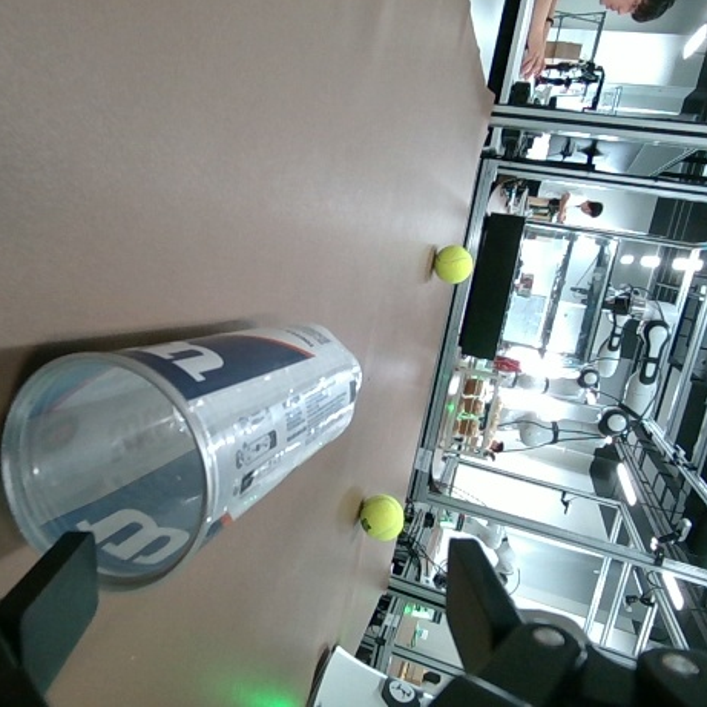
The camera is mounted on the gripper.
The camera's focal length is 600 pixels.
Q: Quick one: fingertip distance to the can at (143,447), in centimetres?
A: 12.3cm
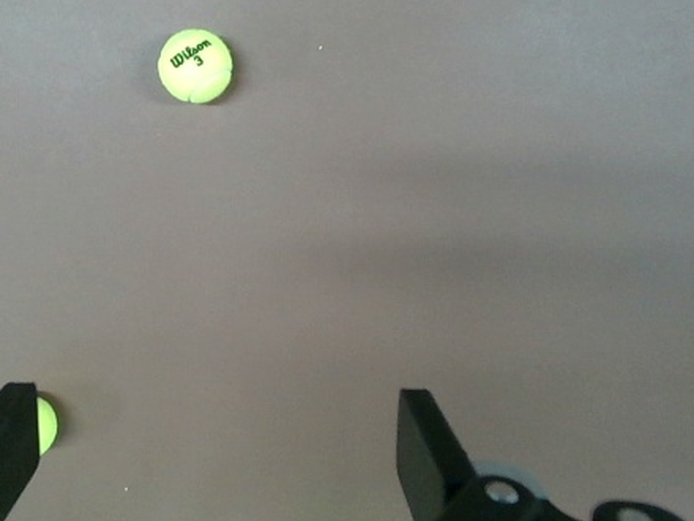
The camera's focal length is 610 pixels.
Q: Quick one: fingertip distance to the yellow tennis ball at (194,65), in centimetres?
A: 42.8cm
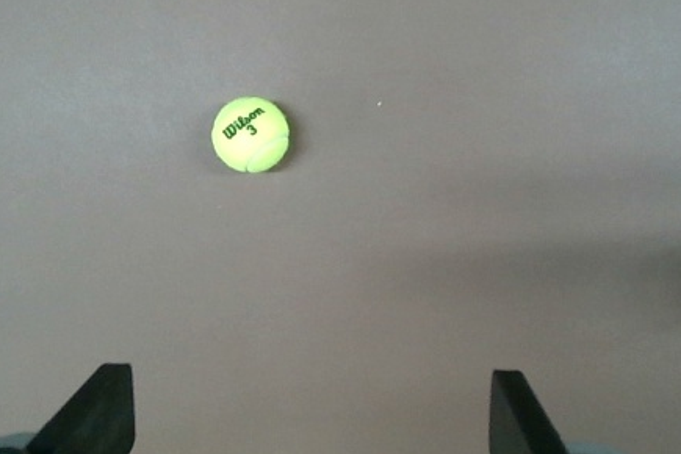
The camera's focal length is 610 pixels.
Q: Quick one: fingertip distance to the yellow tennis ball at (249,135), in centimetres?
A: 38.2cm
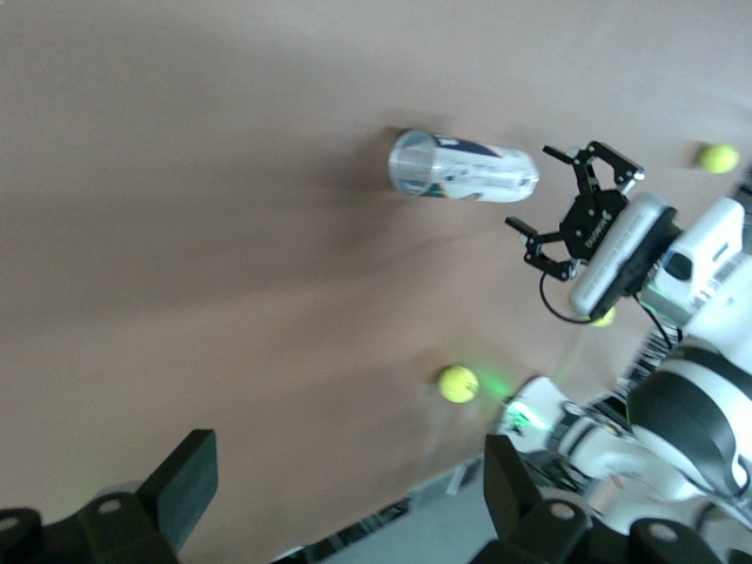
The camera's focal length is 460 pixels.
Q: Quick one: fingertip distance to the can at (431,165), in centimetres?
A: 40.7cm
